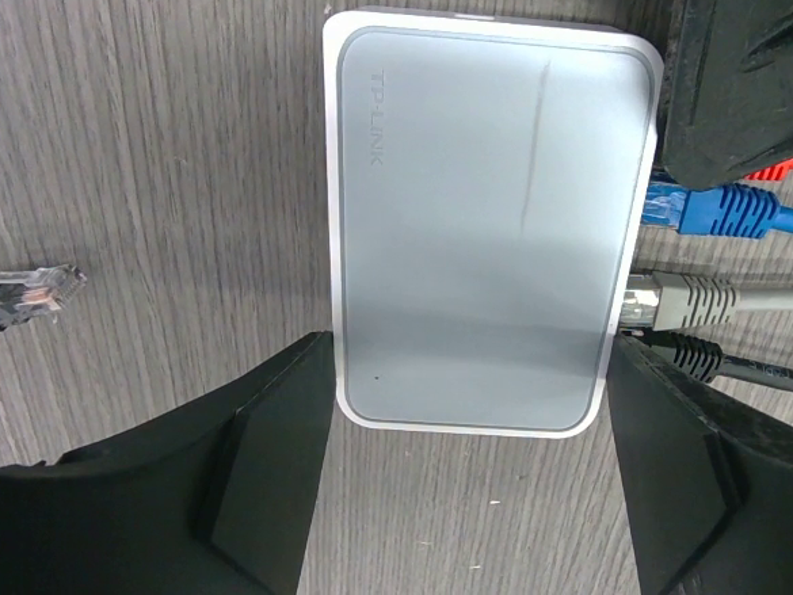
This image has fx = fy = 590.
How should I move, left or right, to get my gripper in line with the blue plug at <709, 212>?
Answer:
right
Which one is the hand closer to, the grey plug at <678, 300> or the white switch at <487, 229>?
Answer:
the white switch
how far the loose black plug at <6, 300> from gripper fingers
Answer:
0.115 meters
please estimate depth for the blue plug at <709, 212>
Answer:
0.137 meters
